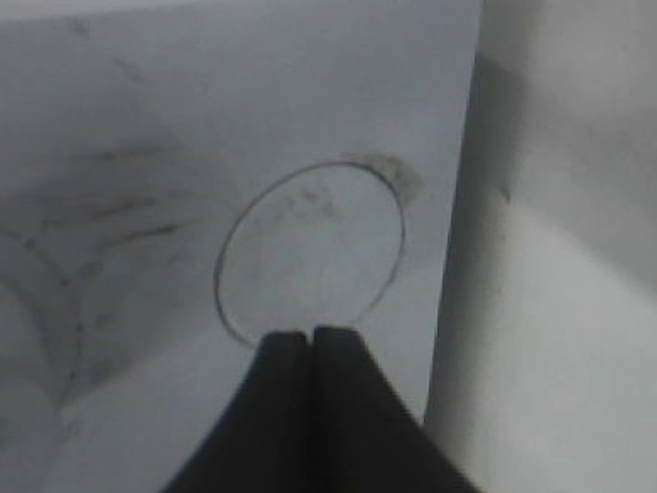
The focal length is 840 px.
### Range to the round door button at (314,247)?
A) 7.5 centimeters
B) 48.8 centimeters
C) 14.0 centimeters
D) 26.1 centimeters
C)

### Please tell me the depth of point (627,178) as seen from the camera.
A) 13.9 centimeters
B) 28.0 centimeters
A)

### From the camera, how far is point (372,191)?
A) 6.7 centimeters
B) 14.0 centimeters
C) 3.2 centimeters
B)

